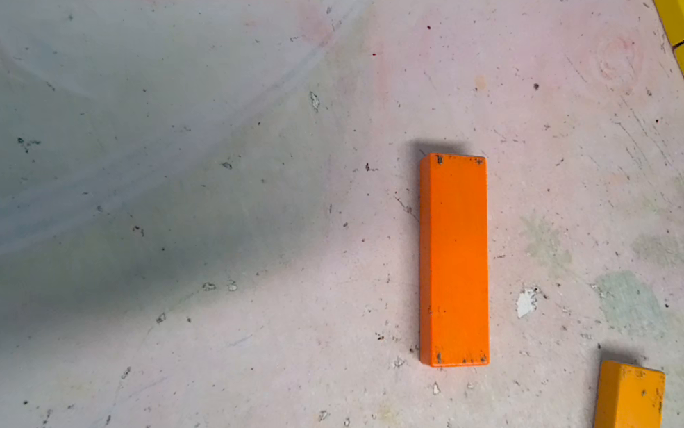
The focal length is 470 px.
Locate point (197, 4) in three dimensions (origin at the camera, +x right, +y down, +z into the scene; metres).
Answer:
(-0.059, -0.082, 0.209)

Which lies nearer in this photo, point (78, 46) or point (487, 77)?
point (78, 46)

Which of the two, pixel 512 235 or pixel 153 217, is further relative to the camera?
pixel 512 235

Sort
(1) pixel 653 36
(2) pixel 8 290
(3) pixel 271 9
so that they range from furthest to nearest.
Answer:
(1) pixel 653 36 → (3) pixel 271 9 → (2) pixel 8 290

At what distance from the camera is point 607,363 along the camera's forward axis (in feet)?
0.718

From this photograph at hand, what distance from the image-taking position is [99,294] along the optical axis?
0.191m

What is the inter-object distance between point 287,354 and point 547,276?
130mm

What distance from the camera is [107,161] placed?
0.646ft

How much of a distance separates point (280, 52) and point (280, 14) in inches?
0.64

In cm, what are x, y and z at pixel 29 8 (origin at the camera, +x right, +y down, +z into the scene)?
(-11.9, -7.4, 19.9)

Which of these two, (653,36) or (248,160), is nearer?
(248,160)

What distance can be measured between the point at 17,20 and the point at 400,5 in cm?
15.5

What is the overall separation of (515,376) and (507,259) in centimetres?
5.3

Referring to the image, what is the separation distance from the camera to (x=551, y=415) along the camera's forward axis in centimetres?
21.6

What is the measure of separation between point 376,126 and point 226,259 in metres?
0.086

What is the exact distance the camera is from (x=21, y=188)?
19.1 cm

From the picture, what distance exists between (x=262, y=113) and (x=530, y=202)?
0.134m

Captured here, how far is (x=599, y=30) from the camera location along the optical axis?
0.797 ft

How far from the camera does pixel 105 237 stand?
0.194 meters

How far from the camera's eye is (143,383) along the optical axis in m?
0.190

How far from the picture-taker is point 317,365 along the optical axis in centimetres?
20.1

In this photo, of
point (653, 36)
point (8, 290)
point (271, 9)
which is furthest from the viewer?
point (653, 36)

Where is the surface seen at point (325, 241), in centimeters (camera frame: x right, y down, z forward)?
(-0.6, 1.2, 20.7)
